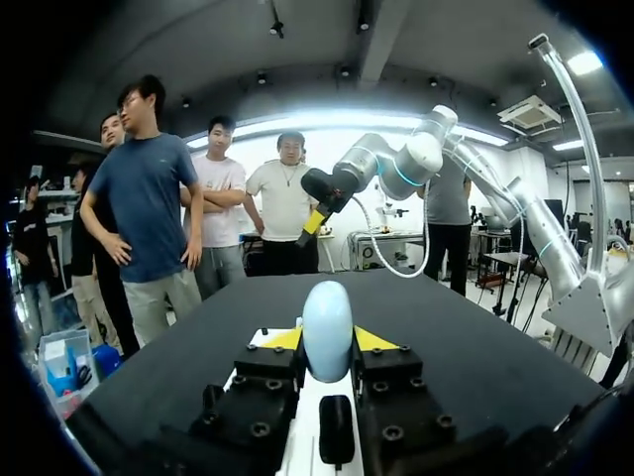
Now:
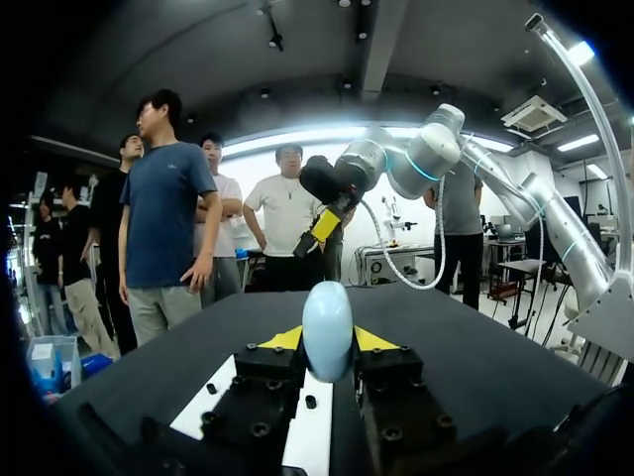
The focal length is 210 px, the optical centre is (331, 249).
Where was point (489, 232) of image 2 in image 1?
[479, 223]
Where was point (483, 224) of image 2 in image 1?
[474, 215]
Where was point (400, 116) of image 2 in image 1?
[397, 106]
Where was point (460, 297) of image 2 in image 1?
[448, 283]
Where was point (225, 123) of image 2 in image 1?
[223, 108]
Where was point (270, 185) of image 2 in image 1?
[270, 172]
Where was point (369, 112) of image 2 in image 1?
[366, 101]
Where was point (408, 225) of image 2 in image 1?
[400, 212]
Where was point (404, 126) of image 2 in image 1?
[400, 115]
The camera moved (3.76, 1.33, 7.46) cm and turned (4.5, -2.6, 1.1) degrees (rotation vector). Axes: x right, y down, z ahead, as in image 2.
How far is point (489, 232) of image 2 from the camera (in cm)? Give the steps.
In image 1: (479, 223)
Lens distortion: too large to triangulate
Depth ≈ 261.1 cm
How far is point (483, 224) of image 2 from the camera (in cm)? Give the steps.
In image 1: (474, 215)
Lens distortion: too large to triangulate
Depth ≈ 248.2 cm
